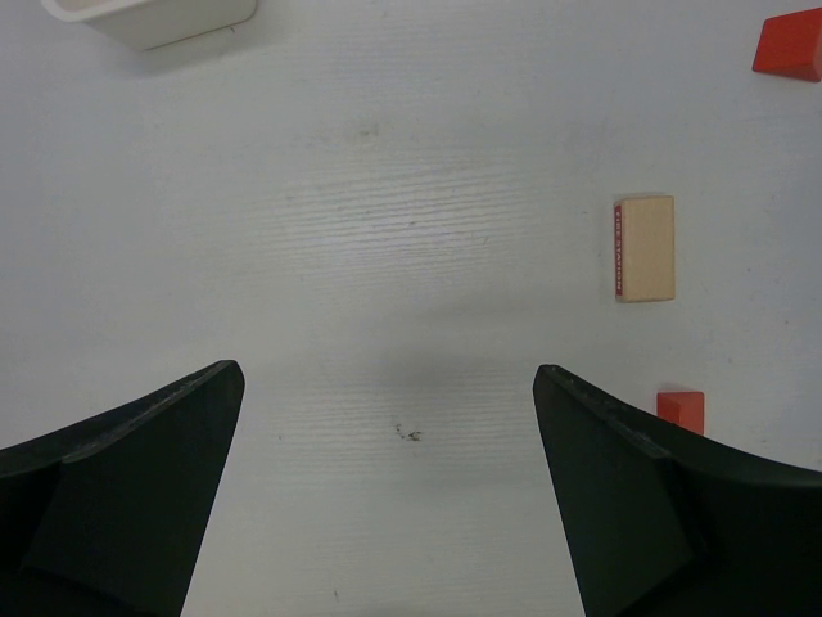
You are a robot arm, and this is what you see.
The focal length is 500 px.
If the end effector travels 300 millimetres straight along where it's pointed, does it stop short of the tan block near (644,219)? No
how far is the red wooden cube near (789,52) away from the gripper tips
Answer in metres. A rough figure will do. 0.30
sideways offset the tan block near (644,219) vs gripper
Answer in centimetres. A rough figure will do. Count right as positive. +14
